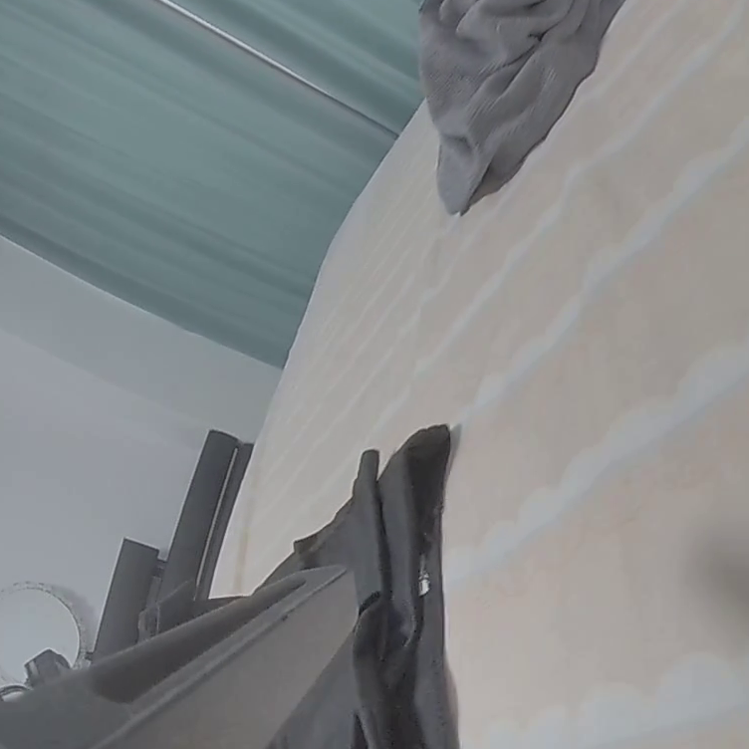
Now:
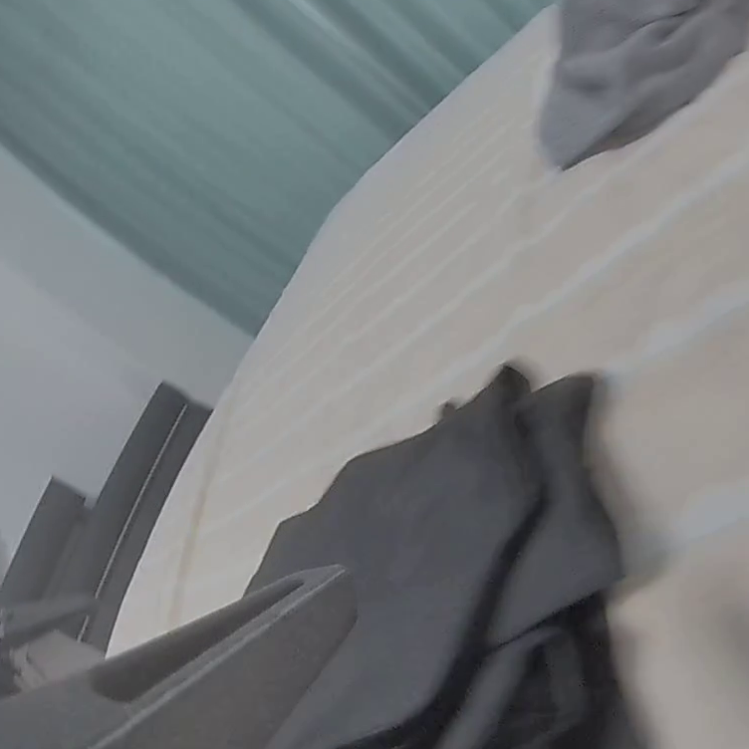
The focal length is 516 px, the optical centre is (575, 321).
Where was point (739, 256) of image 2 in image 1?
[540, 313]
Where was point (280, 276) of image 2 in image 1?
[301, 309]
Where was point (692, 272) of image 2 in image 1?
[513, 328]
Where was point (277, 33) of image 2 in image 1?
[246, 85]
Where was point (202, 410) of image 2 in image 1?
[247, 450]
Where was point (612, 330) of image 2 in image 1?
[464, 383]
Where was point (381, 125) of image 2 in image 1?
[360, 152]
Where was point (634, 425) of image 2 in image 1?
[467, 471]
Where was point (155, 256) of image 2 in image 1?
[181, 312]
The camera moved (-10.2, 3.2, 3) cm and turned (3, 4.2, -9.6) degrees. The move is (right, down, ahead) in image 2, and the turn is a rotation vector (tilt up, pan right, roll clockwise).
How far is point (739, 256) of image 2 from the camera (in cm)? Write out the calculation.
Match in image 1: (540, 313)
Lens distortion: small
With the camera's turn undone = (540, 313) rotated by (-3, -4.2, 9.6) degrees = (501, 331)
Disparity in x = 501 − 739 = -238 px
Pixels from centre = 501 − 575 = -74 px
Depth = (focal length × move right − pixels from centre × move ahead) ÷ disparity = (516 × (-10.2) − (-74) × 3) ÷ (-238) = (-5263.2 − (-222)) ÷ (-238) = -5041.2 ÷ (-238) = 21.2 cm
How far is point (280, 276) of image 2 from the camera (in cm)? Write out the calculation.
Match in image 1: (301, 309)
Lens distortion: too large to triangulate
Depth by eye ≈ 214.6 cm
